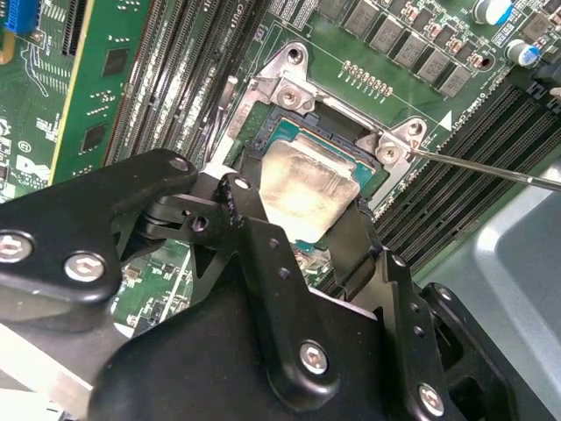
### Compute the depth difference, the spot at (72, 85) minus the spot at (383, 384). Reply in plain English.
Just about 2.5 cm.

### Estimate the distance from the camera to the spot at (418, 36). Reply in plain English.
Maybe 11.7 cm.

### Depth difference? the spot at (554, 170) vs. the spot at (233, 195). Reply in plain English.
4.4 cm, approximately.

